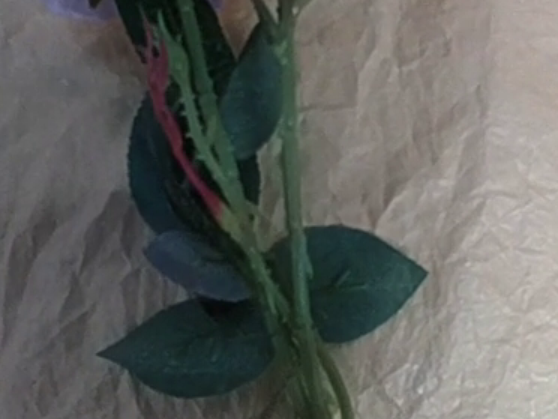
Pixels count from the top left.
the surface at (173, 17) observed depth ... 5in
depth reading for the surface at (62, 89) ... 5in
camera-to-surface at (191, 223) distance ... 5in
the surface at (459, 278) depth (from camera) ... 5in
